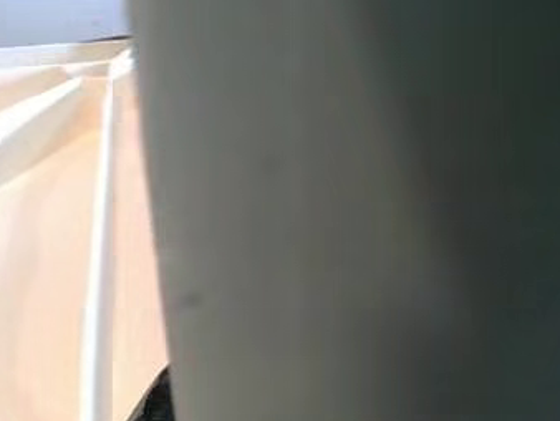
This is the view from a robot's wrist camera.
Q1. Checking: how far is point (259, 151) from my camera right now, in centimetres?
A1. The camera is 4.8 cm from point (259, 151).

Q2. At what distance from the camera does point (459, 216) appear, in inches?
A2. 1.8 in from the camera.

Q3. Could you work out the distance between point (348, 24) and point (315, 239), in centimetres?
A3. Around 1.5 cm, point to point.

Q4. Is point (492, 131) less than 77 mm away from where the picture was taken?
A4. Yes

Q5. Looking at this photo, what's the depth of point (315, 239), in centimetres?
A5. 4.9 cm or so.

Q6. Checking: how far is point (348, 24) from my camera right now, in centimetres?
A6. 4.5 cm.

